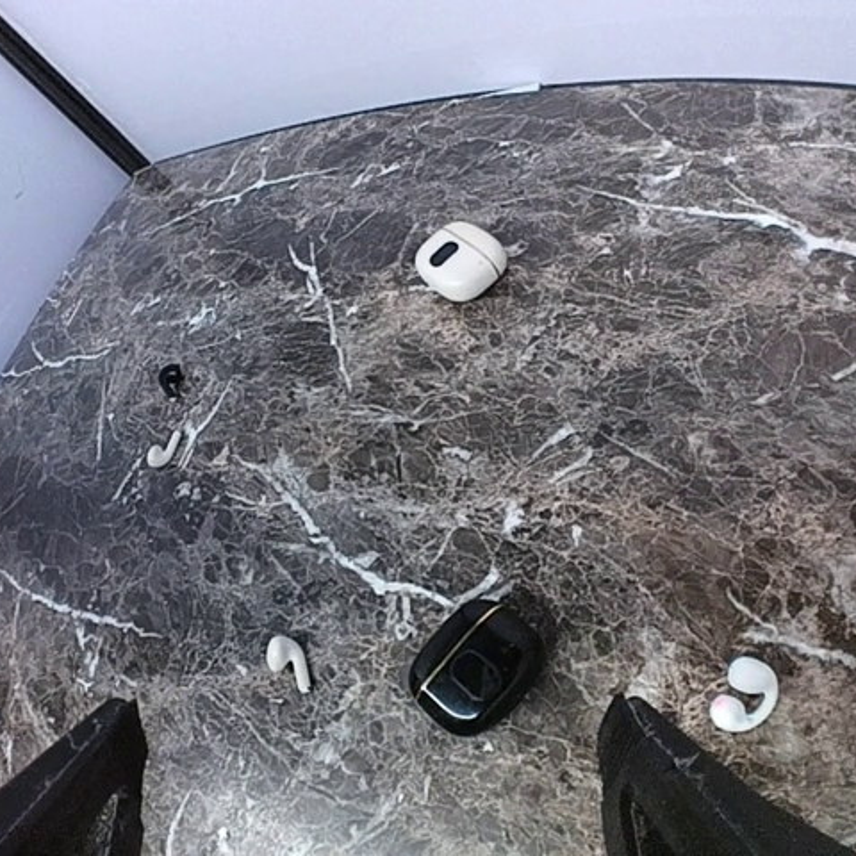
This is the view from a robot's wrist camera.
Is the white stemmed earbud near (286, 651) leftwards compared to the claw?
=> Yep.
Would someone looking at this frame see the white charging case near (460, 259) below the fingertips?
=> Nope.
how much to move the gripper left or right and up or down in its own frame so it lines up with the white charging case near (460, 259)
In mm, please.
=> Right 48 mm and up 32 mm.
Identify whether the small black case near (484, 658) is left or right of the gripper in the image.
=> Right.
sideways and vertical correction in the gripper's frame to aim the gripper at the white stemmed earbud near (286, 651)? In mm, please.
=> Left 41 mm and down 130 mm.
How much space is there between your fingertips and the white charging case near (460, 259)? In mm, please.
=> 278 mm.
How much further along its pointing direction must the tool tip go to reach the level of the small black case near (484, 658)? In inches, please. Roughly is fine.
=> 4 in.
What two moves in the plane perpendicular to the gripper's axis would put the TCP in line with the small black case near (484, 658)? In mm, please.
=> Right 42 mm and down 85 mm.
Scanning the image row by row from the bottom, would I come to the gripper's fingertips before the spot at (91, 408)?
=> Yep.
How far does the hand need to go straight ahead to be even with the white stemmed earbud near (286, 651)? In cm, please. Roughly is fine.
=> 14 cm.
